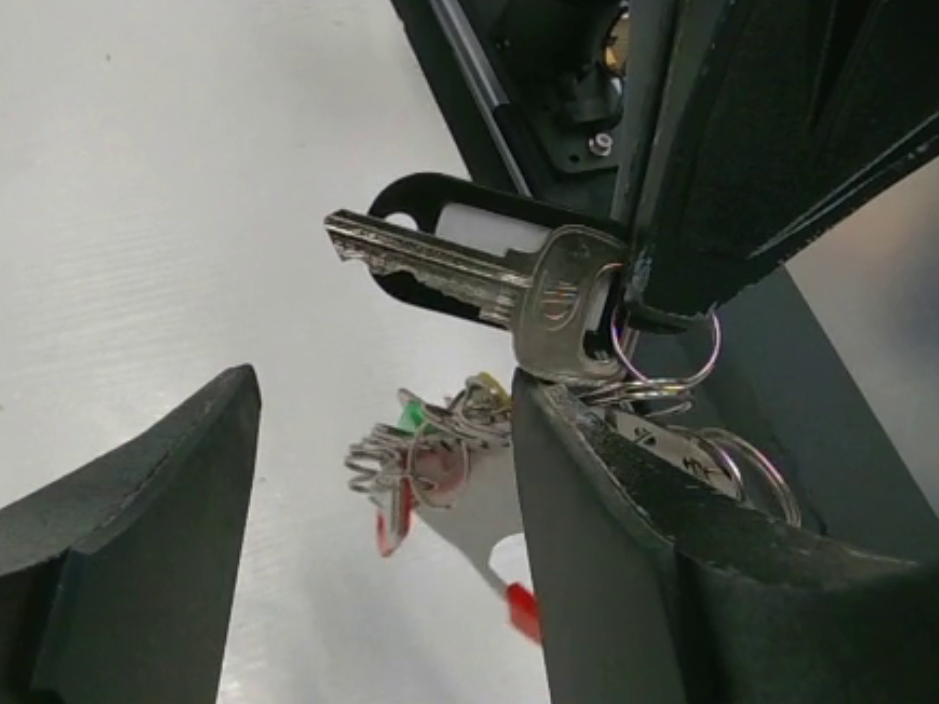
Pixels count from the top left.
> From the wrist camera view, how far is the silver blade located at (475,277) from the fingertips (cm)? Roughly is fine.
3
> Would lining up on the plain silvery key located at (547,292) mean heading right? True or false?
True
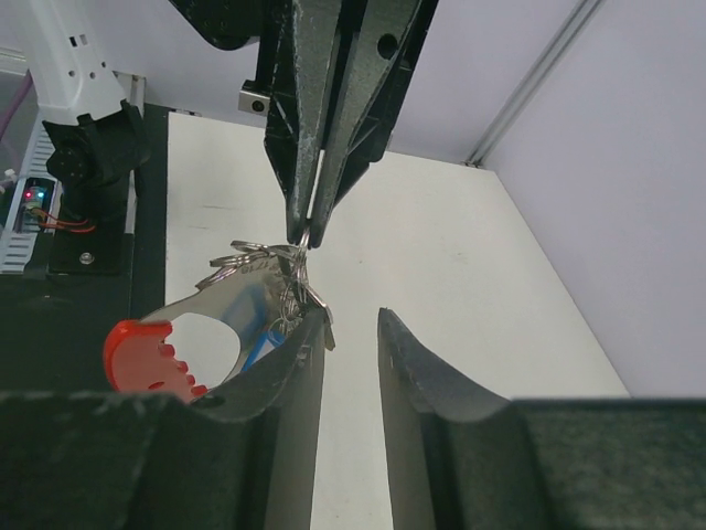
> From the wrist camera view, how far is the red handle located at (140,363) from the fingertips (cm)? Roughly is fine.
9
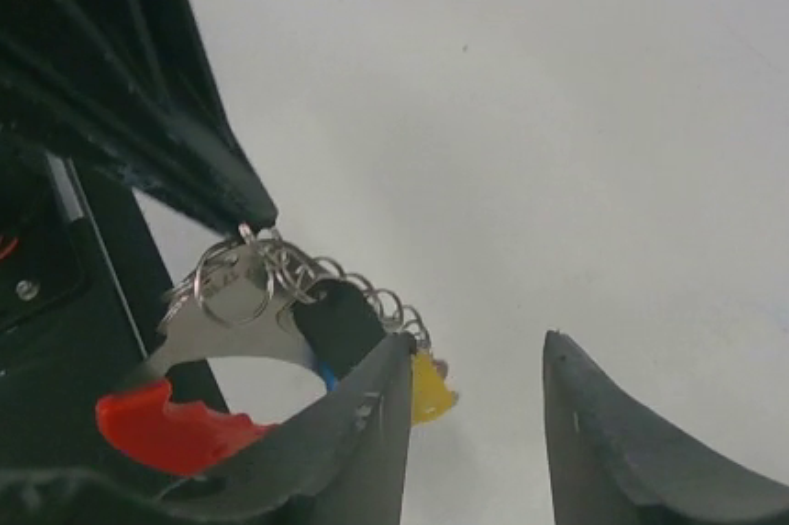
> From the wrist camera view, how far is the red handle located at (173,437) from the fingertips (cm)? Roughly is fine.
12
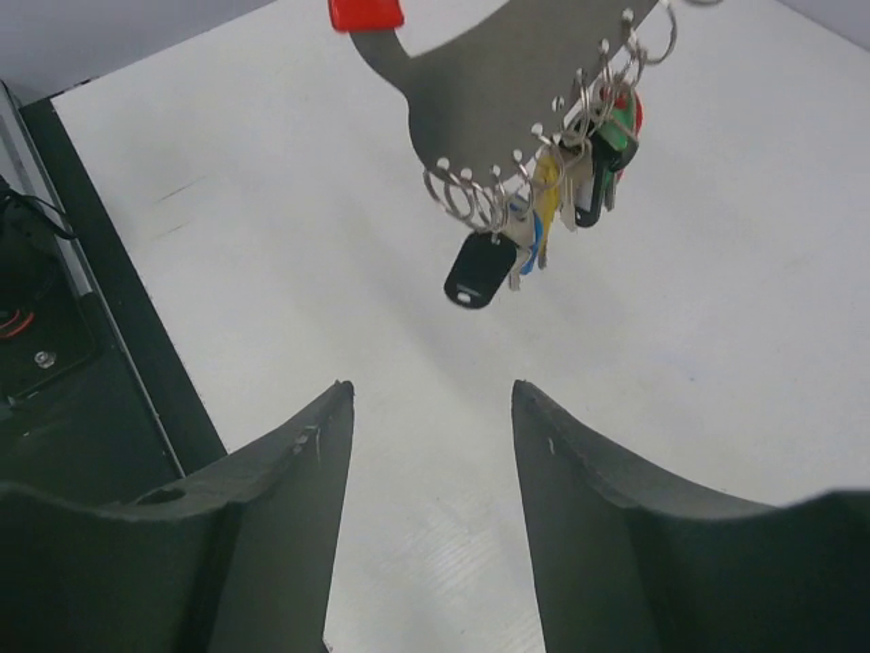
> From the wrist camera view, how far is the red grip located at (363,21) from the fingertips (cm)? Roughly is fine.
11
